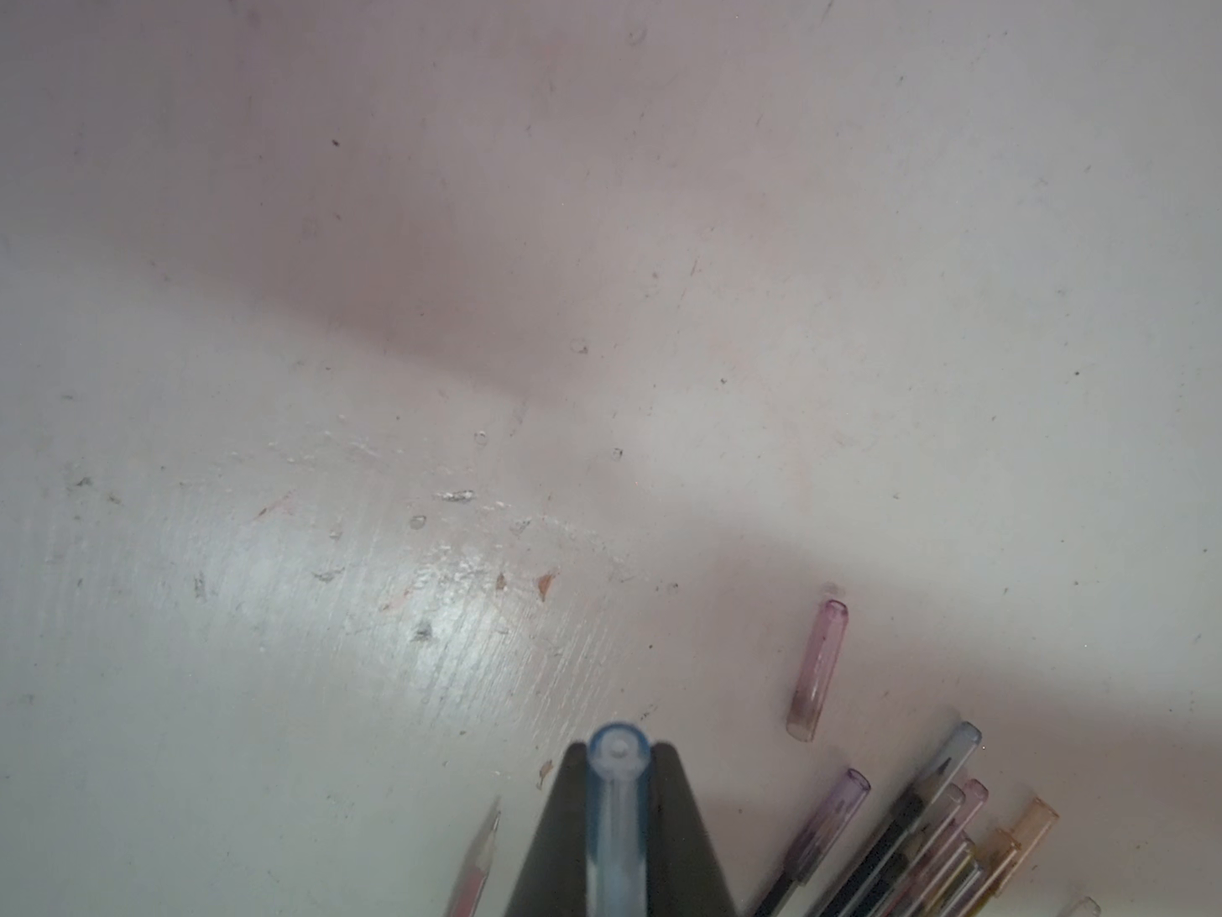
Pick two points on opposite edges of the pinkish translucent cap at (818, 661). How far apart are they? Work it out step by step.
Actual size ≈ 5.2 cm
Edge pixels: (796, 738), (837, 600)
Apparent size = √((837 - 796)² + (738 - 600)²) = 144 px
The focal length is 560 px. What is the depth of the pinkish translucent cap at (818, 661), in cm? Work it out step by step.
Depth = focal length × actual size / apparent size = 560 × 5.2 / 144 = 20.2 cm
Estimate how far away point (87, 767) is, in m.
0.141
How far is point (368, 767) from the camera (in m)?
0.162
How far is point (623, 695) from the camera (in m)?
0.178
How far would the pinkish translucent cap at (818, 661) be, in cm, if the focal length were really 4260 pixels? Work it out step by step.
Depth = focal length × actual size / apparent size = 4260 × 5.2 / 144 = 153.8 cm
